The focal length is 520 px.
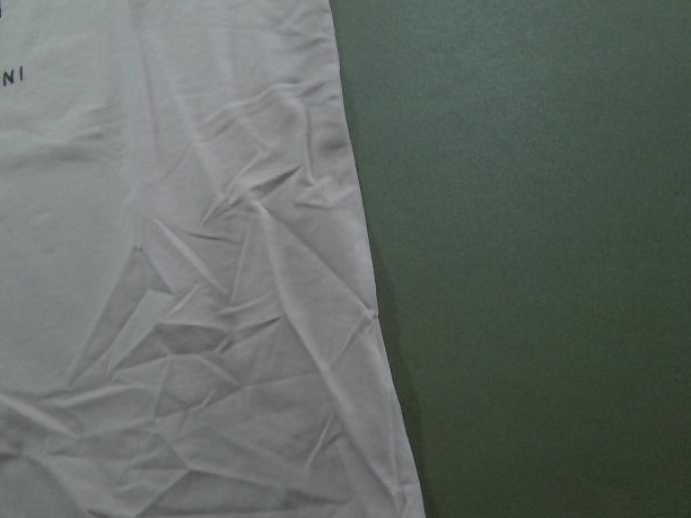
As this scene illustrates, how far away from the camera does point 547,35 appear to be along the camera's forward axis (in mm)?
240

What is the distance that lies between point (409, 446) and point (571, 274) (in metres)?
0.097

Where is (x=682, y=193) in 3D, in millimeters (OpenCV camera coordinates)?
(138, -27, 212)

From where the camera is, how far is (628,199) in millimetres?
216

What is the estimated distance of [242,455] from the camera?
0.737 ft

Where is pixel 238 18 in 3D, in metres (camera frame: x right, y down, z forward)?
(-0.057, -0.128, 0.277)

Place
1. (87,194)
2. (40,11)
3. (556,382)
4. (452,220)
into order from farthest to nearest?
(40,11), (87,194), (452,220), (556,382)

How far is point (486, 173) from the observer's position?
23.2 cm

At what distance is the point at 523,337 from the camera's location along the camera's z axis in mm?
213

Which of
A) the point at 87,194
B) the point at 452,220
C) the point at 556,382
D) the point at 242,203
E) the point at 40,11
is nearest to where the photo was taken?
the point at 556,382

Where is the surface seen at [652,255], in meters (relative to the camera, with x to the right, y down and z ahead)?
(0.123, -0.001, 0.209)

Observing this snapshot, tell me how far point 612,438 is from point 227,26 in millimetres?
265

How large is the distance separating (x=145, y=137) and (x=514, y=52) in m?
0.188

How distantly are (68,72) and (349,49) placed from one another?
0.161 metres

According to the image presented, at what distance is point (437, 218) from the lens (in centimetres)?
23.2

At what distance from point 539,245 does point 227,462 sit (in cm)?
16.2

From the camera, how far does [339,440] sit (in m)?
0.217

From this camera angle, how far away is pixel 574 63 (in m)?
0.235

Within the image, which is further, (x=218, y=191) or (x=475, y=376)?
(x=218, y=191)

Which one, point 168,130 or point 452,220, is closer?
point 452,220

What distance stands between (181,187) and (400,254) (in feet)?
0.379

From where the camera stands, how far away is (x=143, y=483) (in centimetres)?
23.1
